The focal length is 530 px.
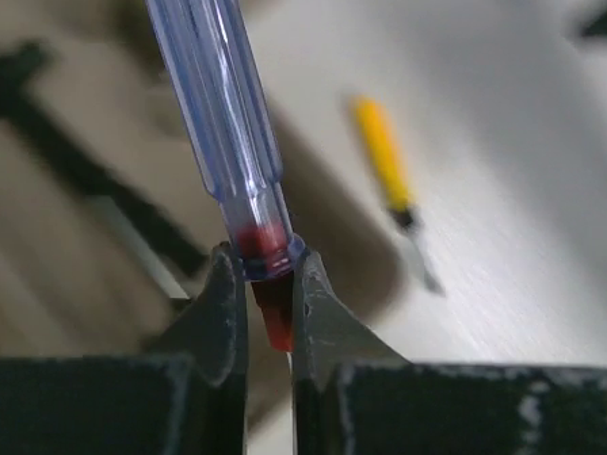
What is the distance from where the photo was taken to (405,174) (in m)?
0.37

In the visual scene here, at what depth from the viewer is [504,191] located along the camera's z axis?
0.38 meters

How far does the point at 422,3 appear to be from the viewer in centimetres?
37.9

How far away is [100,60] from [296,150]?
181 mm

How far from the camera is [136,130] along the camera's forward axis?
0.36 meters

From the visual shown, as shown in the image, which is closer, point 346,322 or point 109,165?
point 346,322

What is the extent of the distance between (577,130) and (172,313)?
1.041ft

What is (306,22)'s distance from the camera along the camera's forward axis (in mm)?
371

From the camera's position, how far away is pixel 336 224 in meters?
0.28

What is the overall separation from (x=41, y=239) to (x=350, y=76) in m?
0.24

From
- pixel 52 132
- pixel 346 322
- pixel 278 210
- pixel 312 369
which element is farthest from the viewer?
pixel 52 132

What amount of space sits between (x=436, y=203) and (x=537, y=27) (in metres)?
0.15

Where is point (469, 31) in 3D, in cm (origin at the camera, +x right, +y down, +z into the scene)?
(12.2, -14.4, 38.1)

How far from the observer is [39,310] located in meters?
0.34

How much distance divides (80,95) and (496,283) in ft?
1.05

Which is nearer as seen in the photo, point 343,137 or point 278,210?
point 278,210

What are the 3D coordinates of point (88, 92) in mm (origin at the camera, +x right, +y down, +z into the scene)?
(-151, -94, 354)

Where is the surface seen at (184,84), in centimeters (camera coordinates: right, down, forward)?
(-2.4, -2.8, 10.2)

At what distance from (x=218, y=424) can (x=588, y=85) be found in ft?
1.39

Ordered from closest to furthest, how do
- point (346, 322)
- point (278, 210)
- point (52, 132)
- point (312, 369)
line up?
1. point (312, 369)
2. point (346, 322)
3. point (278, 210)
4. point (52, 132)

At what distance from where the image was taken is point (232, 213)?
0.11m

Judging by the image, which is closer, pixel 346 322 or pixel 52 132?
pixel 346 322

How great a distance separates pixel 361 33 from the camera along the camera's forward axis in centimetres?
37.4
